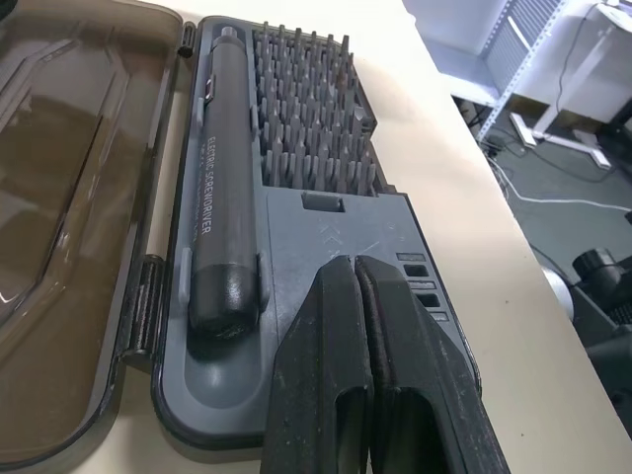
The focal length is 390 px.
### What's the depth to the dark driver pen at 219,197? Measure in centimetres.
11.4

### how far behind the spot at 615,446, depth-wise, is the spot at 432,100? Measure in centimetres.
13.3

### Quick one: how much further out is the spot at 72,148 than the spot at 38,390? Measure in centimetres.
5.1

### Which one's nearer, the spot at 264,123 or the spot at 80,255?
spot at 80,255

### Does the spot at 204,182 fall at a range of less than 30 cm from the camera? True or false?
True

### what's the real distance the dark driver pen at 219,197 to the spot at 204,182
Measure in centimetres.
1.1

